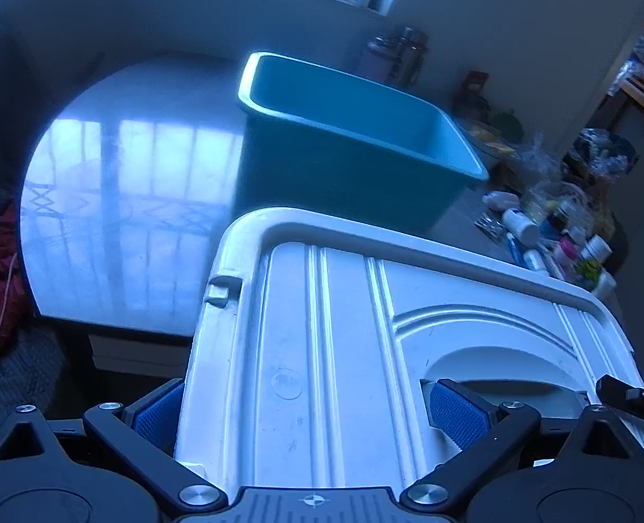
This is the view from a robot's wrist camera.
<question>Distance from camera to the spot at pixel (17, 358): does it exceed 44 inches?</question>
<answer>no</answer>
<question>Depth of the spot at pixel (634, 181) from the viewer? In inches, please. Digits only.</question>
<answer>61.0</answer>
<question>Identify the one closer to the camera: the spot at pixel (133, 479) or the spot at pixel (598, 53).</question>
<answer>spot at pixel (133, 479)</answer>
